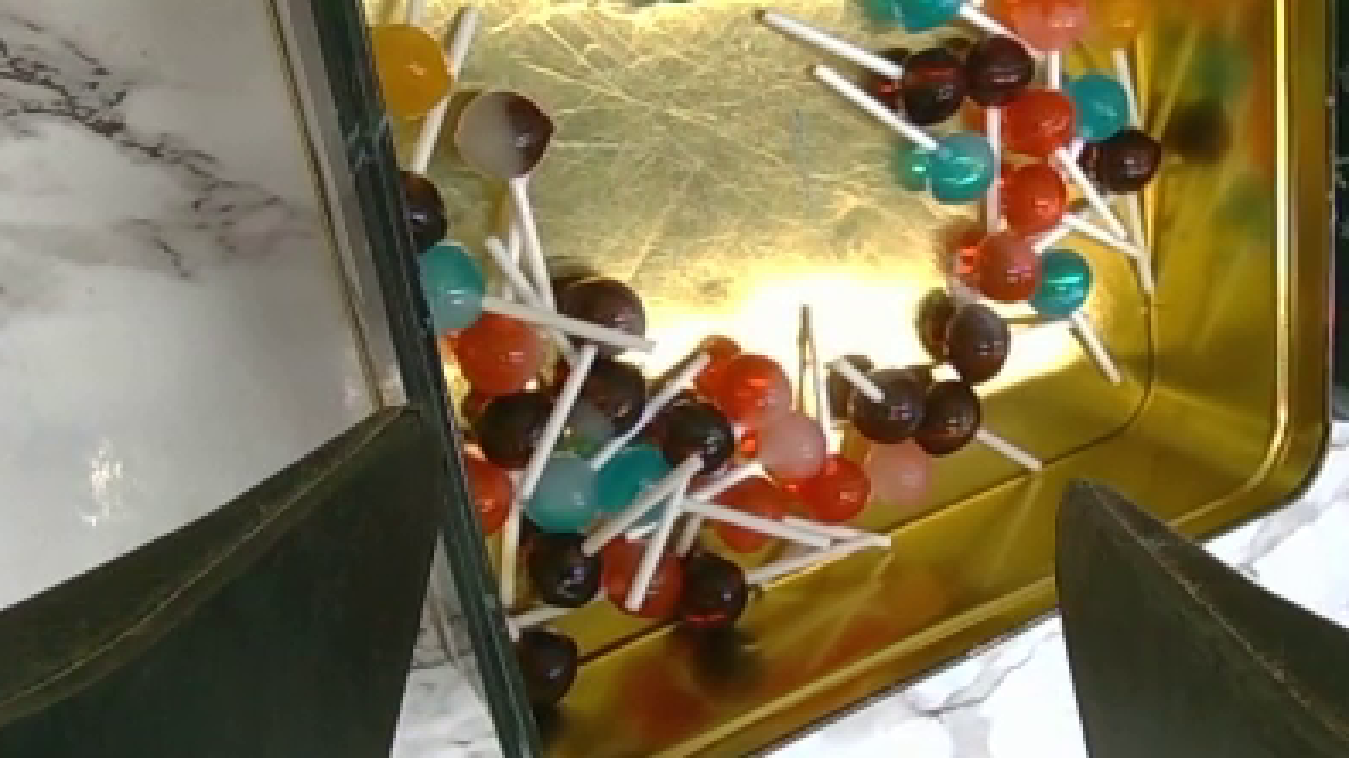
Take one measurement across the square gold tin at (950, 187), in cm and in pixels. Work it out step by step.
Real size ≈ 18.2 cm
Endpoints: (332, 227), (1327, 164)
Apparent size = sqrt((1327 - 332)^2 + (227 - 164)^2) = 997 px
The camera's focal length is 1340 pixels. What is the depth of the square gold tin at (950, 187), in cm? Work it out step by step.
Depth = focal length * real size / apparent size = 1340 * 18.2 / 997 = 24.5 cm
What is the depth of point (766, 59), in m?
0.242
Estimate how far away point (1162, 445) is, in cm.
30.1
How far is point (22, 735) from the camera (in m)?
0.076
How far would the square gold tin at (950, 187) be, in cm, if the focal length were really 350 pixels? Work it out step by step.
Depth = focal length * real size / apparent size = 350 * 18.2 / 997 = 6.4 cm
